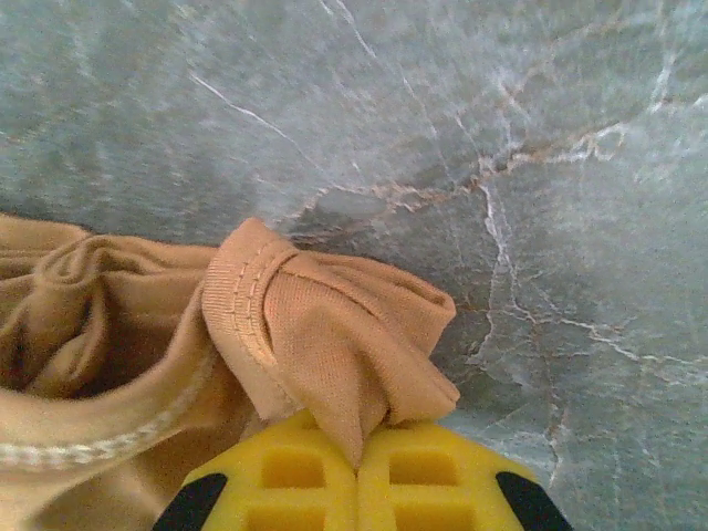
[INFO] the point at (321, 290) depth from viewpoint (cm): 7.8
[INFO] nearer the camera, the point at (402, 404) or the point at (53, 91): point at (402, 404)
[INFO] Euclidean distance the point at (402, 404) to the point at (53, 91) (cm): 11.5
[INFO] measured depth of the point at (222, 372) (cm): 9.5
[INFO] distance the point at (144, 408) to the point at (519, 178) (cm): 8.8
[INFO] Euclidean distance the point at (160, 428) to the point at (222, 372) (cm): 1.6
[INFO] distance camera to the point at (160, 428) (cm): 8.8
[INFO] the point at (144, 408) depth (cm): 8.6
